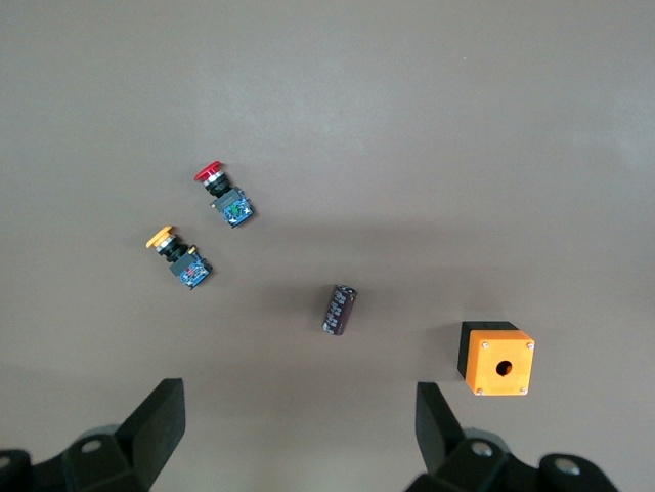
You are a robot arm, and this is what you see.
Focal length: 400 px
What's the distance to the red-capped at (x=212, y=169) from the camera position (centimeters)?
Approx. 47.5 centimetres
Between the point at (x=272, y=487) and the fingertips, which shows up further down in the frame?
The point at (x=272, y=487)
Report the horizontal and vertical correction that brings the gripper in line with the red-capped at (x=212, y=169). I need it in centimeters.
Left by 12.7 centimetres and up by 11.6 centimetres
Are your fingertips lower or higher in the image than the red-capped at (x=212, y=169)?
Lower
